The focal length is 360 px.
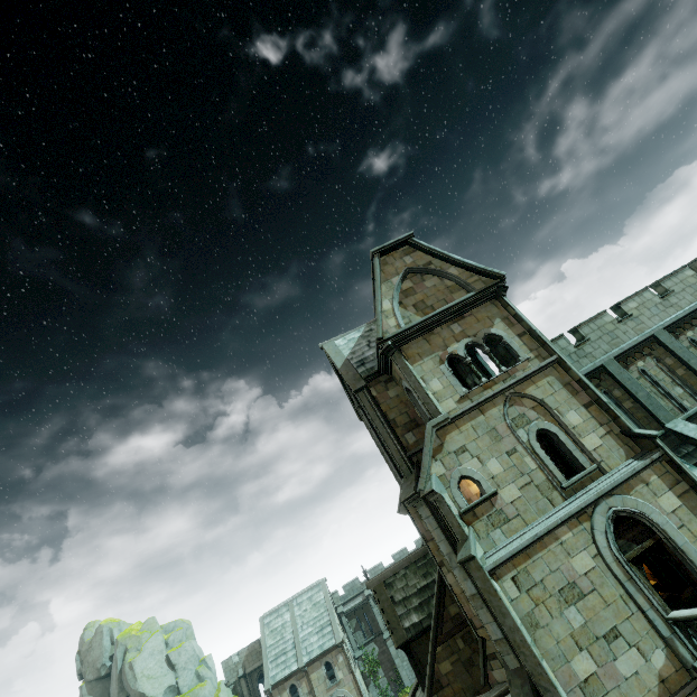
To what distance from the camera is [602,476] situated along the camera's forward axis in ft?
40.5

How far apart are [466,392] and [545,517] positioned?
4.83 meters

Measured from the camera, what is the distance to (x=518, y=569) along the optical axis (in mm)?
11147

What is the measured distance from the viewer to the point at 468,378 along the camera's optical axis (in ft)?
74.9

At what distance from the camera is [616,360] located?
665 inches

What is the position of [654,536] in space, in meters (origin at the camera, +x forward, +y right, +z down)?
(11.21, 9.61, 5.87)

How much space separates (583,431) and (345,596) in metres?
45.7

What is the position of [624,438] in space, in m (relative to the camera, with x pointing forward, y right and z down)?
(12.89, 9.99, 3.25)

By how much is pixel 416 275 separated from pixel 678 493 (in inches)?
495

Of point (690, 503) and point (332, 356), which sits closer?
point (690, 503)

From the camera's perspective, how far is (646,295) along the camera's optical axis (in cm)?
1827

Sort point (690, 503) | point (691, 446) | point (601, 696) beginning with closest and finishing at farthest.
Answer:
1. point (601, 696)
2. point (690, 503)
3. point (691, 446)

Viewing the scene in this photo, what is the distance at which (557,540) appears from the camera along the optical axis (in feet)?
37.4

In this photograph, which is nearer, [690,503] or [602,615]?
[602,615]

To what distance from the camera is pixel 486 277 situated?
54.3 feet

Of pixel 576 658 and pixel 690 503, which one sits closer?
pixel 576 658

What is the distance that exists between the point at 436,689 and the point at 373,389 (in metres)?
14.9

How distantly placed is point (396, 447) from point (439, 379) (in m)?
3.64

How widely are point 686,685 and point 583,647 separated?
8.03 ft

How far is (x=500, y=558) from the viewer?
36.8 feet

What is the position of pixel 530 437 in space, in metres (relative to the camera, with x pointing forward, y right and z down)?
(13.28, 6.78, 3.30)

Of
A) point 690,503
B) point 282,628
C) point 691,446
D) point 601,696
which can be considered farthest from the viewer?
point 282,628

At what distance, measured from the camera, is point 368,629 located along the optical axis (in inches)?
1670
